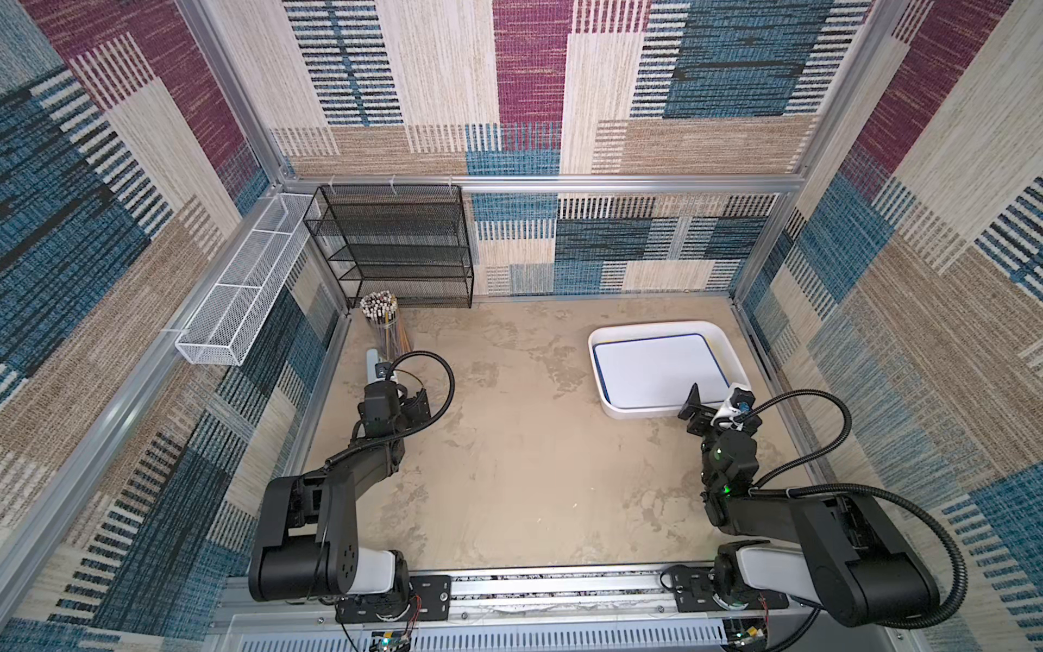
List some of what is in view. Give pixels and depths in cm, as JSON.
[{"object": "white wire basket", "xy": [221, 331], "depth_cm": 71.4}, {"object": "black mesh shelf rack", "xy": [410, 243], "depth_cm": 111.5}]
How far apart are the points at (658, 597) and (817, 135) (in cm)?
100.0
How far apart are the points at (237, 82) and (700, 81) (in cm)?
89.4
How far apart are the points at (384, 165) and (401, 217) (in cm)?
14.4
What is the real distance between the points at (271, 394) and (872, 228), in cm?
127.8
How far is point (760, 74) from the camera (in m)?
0.808
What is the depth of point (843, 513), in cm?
50.0
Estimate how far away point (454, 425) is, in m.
0.978
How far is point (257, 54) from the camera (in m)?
0.765
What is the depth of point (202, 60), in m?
0.736
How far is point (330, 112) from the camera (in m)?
0.845
